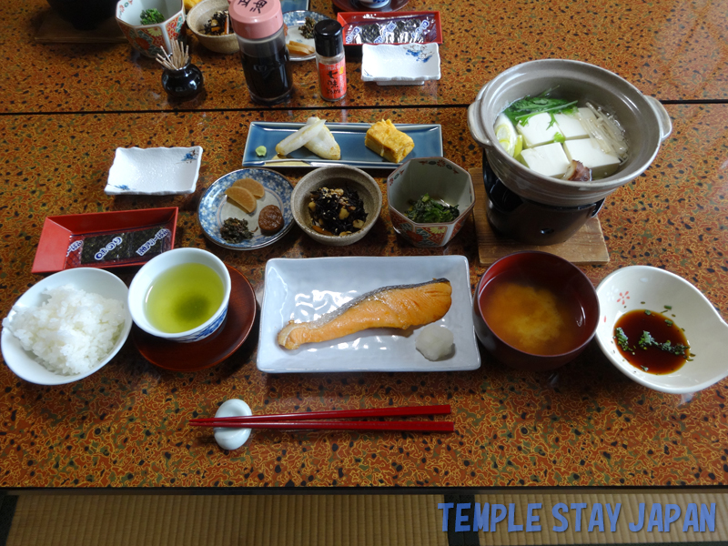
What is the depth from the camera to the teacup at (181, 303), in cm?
57.7
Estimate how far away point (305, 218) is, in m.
0.671
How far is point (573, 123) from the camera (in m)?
0.629
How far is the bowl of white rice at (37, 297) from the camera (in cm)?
56.3
